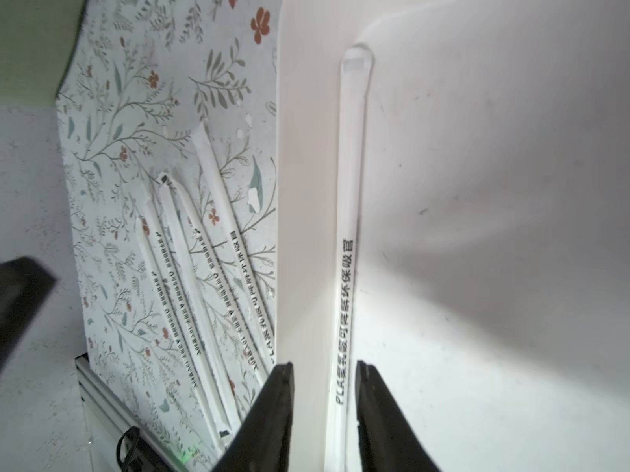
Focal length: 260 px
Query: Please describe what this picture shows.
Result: A dark two-fingered gripper is positioned above a white container holding one wrapped straw, while several more wrapped straws lie beside it on a cloth patterned with flowers and leaves.
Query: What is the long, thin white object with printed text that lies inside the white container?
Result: It is a wrapped drinking straw.
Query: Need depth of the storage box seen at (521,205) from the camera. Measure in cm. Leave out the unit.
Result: 9.9
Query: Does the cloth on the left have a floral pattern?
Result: Yes, it does.
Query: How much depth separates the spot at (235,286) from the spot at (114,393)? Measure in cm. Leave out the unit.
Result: 19.7
